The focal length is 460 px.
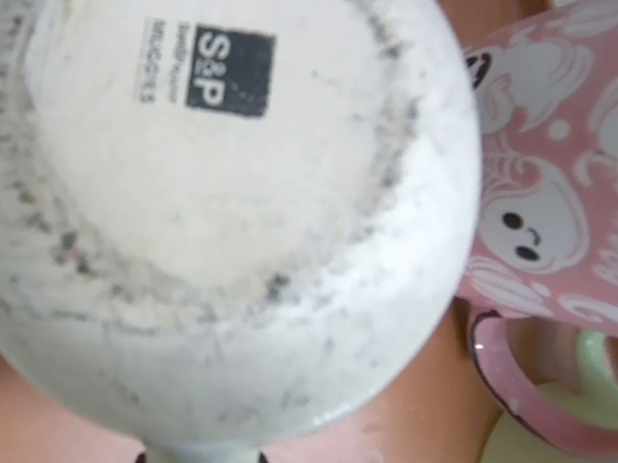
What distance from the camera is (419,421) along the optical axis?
203 mm

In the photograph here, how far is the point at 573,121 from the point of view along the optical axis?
10.3 centimetres

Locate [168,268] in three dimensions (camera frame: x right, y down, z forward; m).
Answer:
(-0.018, 0.004, 0.055)

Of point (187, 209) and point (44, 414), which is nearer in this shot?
point (187, 209)

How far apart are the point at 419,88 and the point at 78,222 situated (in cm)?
4.6

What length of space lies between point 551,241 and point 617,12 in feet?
0.144

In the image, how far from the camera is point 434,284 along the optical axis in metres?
0.068

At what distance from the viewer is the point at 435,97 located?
0.064 meters

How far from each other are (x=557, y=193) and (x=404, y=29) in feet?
0.201

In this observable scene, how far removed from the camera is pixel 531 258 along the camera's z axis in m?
0.121

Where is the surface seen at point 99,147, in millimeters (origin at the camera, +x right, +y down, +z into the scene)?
(-27, -10, 53)

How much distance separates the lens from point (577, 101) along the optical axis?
10.3cm

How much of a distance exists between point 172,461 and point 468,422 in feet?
0.554

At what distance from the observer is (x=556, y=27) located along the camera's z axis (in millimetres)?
108

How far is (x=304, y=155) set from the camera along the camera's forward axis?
0.059 m

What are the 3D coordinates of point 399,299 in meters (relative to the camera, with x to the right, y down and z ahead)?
(0.010, 0.008, 0.065)

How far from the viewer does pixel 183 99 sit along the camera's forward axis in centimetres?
5.6

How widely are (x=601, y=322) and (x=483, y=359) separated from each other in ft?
0.226

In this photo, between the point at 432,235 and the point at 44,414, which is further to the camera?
the point at 44,414

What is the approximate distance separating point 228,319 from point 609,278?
3.36 inches
